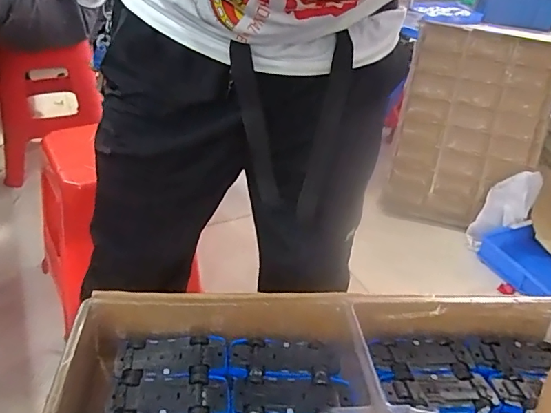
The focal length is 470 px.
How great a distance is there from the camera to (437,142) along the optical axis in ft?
5.51

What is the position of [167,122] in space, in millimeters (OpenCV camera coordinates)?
(-132, -104, 563)

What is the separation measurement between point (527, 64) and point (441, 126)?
13.35 inches

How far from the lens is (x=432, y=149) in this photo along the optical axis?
169.2cm

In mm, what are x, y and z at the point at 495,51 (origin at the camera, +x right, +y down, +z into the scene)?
(735, -525, 1595)

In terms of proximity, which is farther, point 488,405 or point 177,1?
point 488,405

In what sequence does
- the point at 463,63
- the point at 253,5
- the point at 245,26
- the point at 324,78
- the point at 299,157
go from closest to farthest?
the point at 253,5
the point at 245,26
the point at 324,78
the point at 299,157
the point at 463,63

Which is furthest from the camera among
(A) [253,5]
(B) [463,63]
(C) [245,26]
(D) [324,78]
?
(B) [463,63]

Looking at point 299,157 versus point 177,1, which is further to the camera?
point 299,157

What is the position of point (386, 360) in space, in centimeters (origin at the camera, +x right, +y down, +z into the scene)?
(13.1, 18.3, 59.4)

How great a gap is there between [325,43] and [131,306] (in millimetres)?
383

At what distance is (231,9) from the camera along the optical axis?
0.42 metres

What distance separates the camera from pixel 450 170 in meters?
1.67

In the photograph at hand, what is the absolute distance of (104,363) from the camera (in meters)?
0.60

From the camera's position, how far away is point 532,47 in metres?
1.61

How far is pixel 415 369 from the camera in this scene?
1.925 feet

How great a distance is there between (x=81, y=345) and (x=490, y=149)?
1512 mm

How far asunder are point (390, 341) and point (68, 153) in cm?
78.9

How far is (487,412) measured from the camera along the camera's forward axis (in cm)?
55.1

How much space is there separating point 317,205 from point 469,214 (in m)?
1.25

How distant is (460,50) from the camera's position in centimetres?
160.4

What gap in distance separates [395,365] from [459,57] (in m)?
1.32

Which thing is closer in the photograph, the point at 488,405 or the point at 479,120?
the point at 488,405
